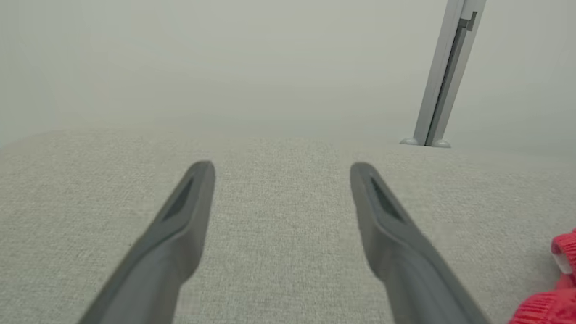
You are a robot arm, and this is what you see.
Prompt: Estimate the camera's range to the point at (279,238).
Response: Approx. 28.4 cm.

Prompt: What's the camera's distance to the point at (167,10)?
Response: Approx. 67.4 cm.

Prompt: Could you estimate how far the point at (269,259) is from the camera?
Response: Approx. 26.5 cm.

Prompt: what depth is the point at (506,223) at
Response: Approx. 31.0 cm.

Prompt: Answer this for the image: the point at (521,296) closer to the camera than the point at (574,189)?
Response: Yes.

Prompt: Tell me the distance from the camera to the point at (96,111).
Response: Approx. 80.0 cm.

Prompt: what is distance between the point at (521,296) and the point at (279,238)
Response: Approx. 17.5 cm.

